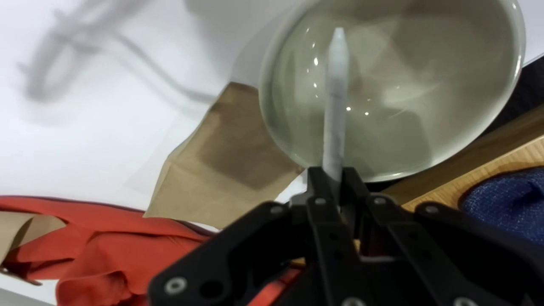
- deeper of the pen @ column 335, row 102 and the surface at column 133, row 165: surface at column 133, row 165
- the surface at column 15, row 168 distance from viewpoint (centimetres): 29.2
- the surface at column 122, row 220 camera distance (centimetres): 32.0
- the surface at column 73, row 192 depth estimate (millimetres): 312
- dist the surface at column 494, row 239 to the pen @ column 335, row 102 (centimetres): 8.6
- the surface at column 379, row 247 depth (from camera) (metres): 0.111
